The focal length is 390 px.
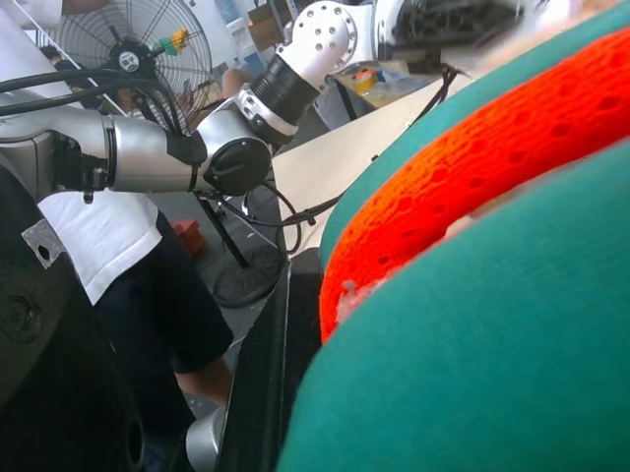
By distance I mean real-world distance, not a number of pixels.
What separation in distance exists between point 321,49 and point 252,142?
0.327 feet

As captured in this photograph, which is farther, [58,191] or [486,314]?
[58,191]

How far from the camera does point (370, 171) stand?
7.7 centimetres

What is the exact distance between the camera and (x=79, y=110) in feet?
0.999

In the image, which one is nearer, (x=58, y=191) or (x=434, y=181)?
(x=434, y=181)

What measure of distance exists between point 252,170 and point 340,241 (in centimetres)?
31.5

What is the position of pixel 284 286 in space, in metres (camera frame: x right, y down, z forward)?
(-0.005, 0.009, 0.070)

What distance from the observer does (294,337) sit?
0.066 meters

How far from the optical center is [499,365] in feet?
0.157

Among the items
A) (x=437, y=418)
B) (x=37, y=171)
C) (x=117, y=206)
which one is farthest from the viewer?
(x=117, y=206)

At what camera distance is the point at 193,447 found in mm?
442

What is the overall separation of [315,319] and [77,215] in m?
0.578

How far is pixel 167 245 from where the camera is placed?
703 mm

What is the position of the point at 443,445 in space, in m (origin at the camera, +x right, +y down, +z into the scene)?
(0.017, 0.026, 0.048)

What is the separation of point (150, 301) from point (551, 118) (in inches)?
27.83

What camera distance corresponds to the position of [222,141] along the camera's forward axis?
349 mm

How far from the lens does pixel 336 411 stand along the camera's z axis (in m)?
0.053

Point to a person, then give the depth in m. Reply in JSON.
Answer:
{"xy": [117, 265], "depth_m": 0.596}
